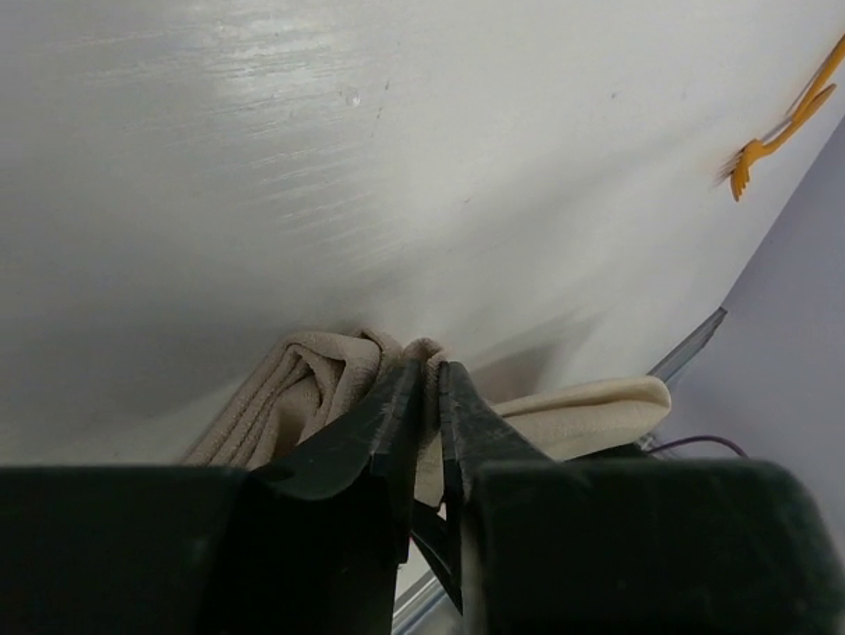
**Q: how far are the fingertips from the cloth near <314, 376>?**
The cloth near <314, 376> is located 31 millimetres from the end effector's fingertips.

